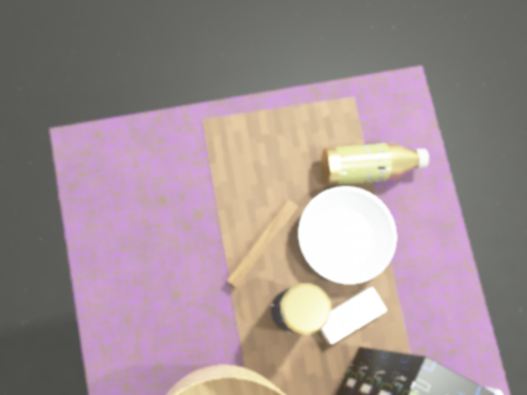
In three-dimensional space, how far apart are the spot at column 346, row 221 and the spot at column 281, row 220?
10.3 centimeters.
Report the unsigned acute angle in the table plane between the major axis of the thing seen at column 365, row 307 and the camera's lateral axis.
31°.
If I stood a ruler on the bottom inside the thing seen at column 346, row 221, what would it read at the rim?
2.9 centimeters.
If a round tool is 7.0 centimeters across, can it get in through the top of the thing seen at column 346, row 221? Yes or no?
Yes.
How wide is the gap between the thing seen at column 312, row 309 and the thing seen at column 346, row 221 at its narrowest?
3.3 centimeters.
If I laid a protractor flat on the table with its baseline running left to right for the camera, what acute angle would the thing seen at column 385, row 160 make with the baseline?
6°.
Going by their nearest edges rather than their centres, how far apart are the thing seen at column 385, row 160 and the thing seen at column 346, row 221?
0.9 centimeters.
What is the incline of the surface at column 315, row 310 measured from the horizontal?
0°.
